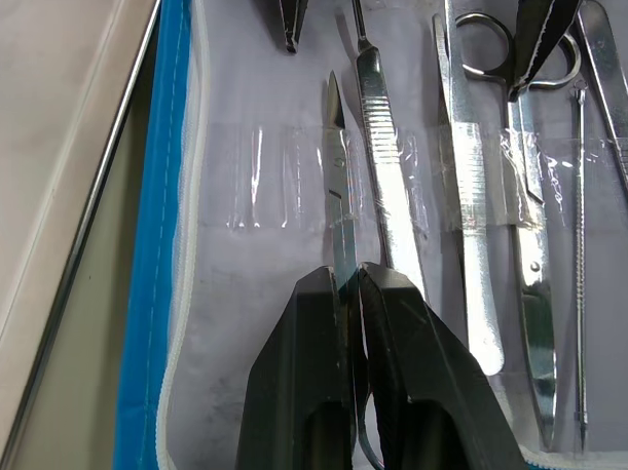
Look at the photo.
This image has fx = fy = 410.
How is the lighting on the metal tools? Fairly bright, with shiny reflections
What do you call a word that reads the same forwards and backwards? A word that reads the same in both directions is called a palindrome.
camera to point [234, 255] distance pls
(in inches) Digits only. 4.4
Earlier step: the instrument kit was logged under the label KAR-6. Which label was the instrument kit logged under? KAR-6
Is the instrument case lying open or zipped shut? The case is lying open, with its tools exposed.
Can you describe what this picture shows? Black gripper jaws are closing around a pair of scissors in a blue-edged case that holds several metal dissection-style instruments under clear plastic loops.
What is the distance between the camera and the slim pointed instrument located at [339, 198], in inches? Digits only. 4.7
